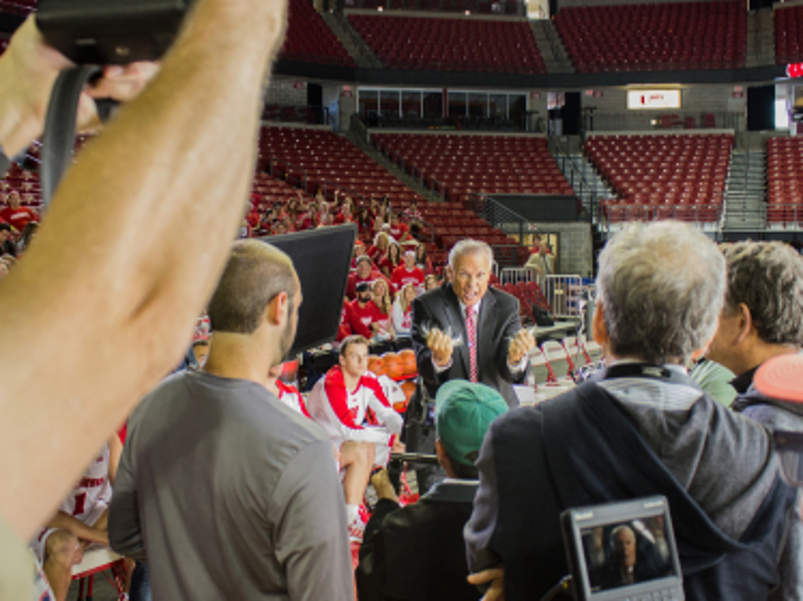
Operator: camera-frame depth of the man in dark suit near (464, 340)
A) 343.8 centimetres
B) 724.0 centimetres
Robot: A
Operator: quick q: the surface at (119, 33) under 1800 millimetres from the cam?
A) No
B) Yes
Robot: B
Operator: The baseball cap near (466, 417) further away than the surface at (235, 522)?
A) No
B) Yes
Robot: B
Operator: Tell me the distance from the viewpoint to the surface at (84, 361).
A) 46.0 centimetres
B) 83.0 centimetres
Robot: B
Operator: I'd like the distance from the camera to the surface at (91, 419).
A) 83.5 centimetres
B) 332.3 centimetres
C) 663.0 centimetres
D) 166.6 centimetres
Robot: A
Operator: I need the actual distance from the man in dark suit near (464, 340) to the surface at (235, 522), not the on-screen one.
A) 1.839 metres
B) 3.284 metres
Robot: A
